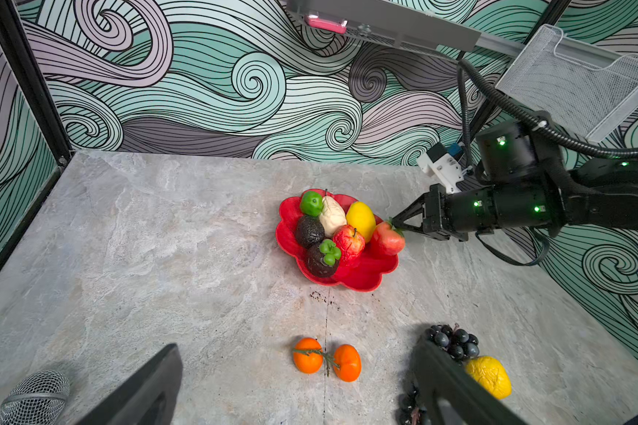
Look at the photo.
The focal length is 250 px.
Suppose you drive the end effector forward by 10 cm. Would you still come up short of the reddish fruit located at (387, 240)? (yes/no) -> Yes.
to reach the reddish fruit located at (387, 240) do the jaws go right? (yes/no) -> Yes.
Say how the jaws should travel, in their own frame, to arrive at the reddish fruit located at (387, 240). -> Right 17.3 cm, down 16.5 cm, forward 32.8 cm.
